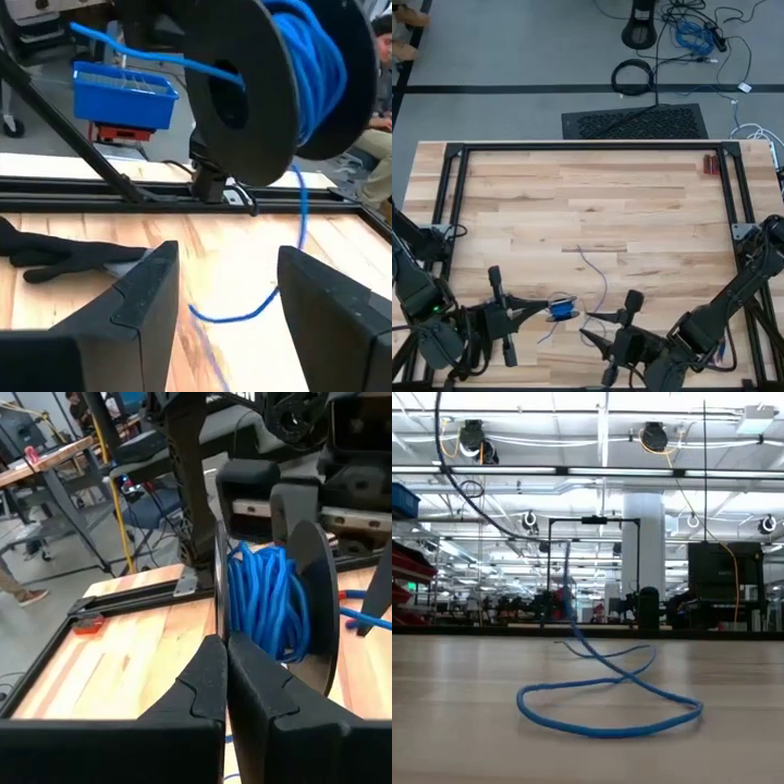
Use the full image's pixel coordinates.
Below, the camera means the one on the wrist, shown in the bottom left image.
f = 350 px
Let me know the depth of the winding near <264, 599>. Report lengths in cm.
I'd estimate 12.0 centimeters.
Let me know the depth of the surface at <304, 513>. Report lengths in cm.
I'd estimate 21.0 centimeters.
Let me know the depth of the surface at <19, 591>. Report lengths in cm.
I'd estimate 309.9 centimeters.
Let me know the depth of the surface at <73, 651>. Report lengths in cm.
I'd estimate 77.2 centimeters.
